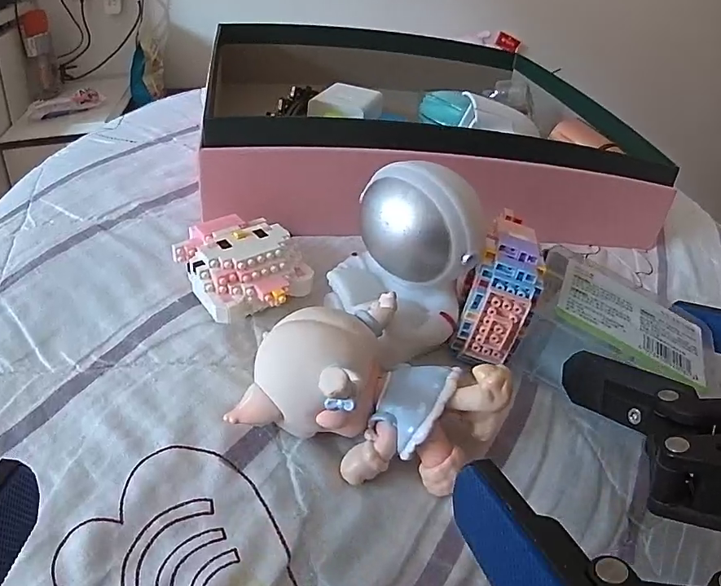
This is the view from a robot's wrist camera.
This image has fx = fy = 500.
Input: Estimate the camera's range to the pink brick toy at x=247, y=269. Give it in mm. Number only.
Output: 176
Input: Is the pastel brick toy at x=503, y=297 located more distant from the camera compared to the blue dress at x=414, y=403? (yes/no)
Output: yes
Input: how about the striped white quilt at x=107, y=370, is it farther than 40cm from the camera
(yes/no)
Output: no
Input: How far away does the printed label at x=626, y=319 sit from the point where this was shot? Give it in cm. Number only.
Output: 17.5
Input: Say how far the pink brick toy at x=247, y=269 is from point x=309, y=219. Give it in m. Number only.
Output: 0.064
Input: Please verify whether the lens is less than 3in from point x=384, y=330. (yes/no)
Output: no
